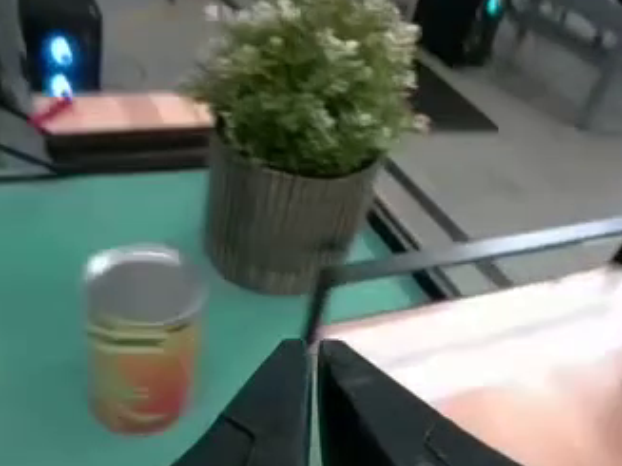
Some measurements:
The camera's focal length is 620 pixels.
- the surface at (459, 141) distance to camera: 2780 mm
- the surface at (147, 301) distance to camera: 334 mm
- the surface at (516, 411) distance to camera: 254 mm
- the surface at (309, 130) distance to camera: 401 mm
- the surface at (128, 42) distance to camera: 2941 mm
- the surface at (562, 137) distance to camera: 3027 mm
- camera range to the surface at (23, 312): 422 mm
